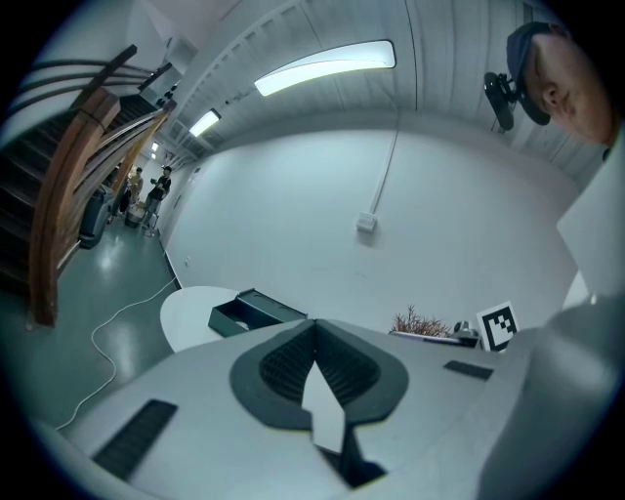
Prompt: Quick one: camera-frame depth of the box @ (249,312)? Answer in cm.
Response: 41.8 cm

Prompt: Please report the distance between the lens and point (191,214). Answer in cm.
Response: 181.3 cm

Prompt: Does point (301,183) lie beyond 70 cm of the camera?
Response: Yes

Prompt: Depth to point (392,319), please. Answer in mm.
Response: 572 mm

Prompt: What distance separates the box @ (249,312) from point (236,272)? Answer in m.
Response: 0.715 m

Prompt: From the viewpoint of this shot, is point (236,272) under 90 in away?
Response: Yes

